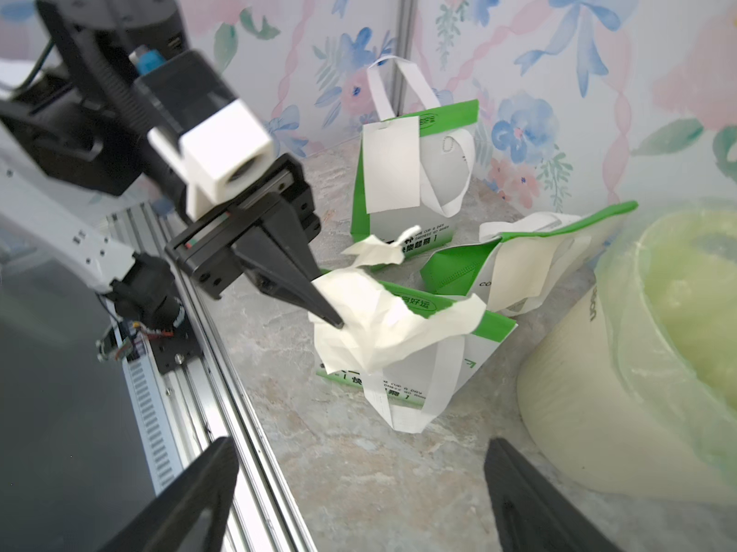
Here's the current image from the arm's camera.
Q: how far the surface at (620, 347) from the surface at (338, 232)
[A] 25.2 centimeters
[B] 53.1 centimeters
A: [B] 53.1 centimeters
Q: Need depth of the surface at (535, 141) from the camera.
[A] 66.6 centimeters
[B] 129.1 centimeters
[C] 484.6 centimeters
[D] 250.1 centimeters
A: [A] 66.6 centimeters
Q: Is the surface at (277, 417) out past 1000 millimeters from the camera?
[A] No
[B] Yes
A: [A] No
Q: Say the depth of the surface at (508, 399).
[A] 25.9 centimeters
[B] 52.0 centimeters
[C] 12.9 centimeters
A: [B] 52.0 centimeters
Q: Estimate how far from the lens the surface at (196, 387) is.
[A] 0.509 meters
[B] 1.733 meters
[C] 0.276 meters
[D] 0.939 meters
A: [A] 0.509 meters
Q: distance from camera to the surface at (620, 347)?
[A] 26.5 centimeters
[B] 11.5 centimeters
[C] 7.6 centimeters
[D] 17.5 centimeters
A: [A] 26.5 centimeters
